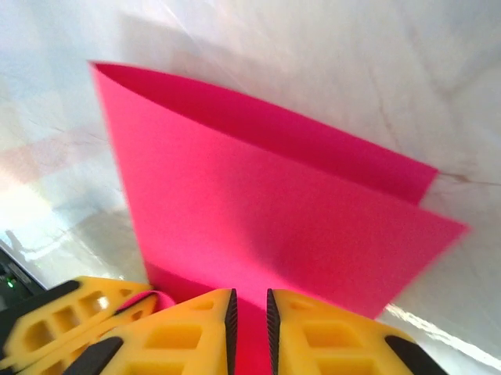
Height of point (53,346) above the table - 5.1 centimeters
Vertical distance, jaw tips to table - 1.5 centimeters
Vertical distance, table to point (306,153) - 0.0 centimeters
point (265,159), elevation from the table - 0.0 centimeters
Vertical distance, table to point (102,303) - 2.4 centimeters
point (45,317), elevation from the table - 4.7 centimeters
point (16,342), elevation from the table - 5.9 centimeters
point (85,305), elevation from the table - 3.2 centimeters
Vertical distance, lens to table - 6.5 centimeters
